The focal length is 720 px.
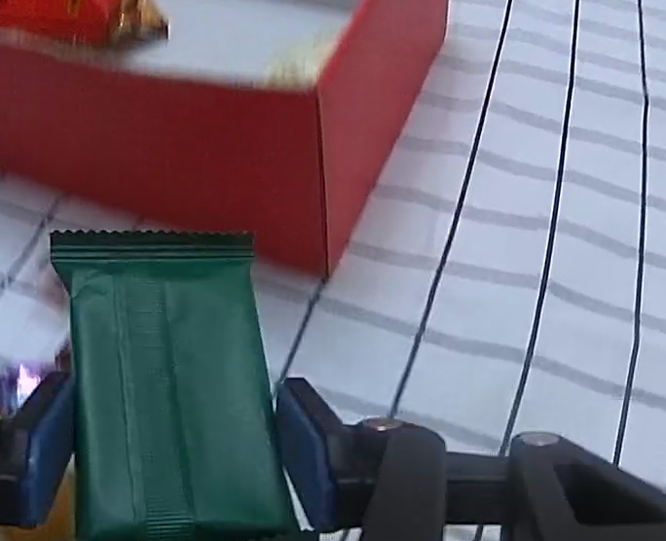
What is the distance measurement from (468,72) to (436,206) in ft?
0.367

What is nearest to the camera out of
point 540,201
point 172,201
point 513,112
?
point 172,201

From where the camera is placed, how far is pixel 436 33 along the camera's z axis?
41.7cm

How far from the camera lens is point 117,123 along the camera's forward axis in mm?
288

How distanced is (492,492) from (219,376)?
0.216 ft

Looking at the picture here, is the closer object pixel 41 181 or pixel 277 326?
pixel 277 326

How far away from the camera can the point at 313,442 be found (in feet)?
0.369

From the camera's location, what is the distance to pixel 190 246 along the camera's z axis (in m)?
0.158

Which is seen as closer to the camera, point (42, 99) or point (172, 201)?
point (42, 99)

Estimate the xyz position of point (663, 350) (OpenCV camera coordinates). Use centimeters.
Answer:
(15.0, 3.7, 30.1)

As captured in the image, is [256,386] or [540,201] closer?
[256,386]

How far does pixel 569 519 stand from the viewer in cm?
7.6

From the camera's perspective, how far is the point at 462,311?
31.5cm

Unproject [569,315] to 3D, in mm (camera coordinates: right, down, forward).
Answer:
(106, 21, 313)

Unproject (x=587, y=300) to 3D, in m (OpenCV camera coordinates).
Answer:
(0.117, 0.015, 0.318)

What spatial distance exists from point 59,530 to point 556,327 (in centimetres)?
21.6

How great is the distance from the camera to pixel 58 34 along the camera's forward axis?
1.232 ft

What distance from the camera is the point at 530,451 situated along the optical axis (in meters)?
0.093

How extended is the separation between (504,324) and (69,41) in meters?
0.279

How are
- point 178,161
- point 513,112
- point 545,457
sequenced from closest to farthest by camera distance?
point 545,457 → point 178,161 → point 513,112

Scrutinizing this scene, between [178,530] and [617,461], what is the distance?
0.209 metres

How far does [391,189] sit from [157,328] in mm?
231

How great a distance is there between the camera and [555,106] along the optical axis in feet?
1.310
